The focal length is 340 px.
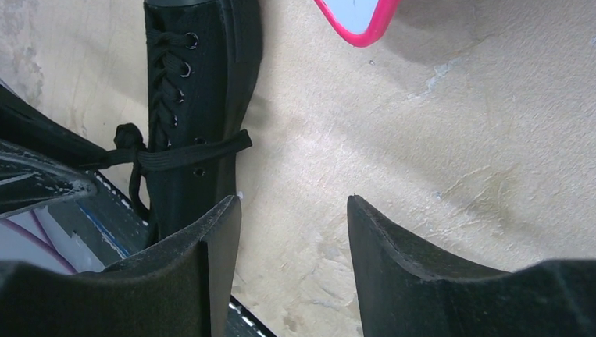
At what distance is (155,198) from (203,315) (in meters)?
0.150

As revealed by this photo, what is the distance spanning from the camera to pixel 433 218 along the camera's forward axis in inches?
7.24

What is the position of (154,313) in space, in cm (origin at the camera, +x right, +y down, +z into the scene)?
(-2.5, 2.6, 6.0)

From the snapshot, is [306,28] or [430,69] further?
[306,28]

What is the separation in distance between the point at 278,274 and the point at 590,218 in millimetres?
192

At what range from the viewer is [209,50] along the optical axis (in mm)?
193

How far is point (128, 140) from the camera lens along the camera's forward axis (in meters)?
0.226

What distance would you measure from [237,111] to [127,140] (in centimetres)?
7.7

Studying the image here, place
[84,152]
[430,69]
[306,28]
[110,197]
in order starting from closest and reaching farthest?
[430,69]
[306,28]
[84,152]
[110,197]

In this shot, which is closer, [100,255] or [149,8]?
[149,8]

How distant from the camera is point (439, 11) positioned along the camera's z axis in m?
0.160

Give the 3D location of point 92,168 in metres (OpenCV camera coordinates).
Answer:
(-0.145, 0.000, 0.237)

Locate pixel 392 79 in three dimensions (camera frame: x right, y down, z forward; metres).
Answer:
(0.050, -0.047, 0.179)

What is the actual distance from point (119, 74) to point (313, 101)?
212mm

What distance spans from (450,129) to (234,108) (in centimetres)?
12.8

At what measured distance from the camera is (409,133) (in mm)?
181

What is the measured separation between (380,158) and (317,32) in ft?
0.268

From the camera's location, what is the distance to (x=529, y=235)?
0.161m

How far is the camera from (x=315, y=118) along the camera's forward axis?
0.690 ft

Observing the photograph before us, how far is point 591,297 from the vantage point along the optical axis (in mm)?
32

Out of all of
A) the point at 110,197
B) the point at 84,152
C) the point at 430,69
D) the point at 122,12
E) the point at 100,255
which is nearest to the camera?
the point at 430,69

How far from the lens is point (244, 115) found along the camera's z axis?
0.779 ft

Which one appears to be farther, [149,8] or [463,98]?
[149,8]
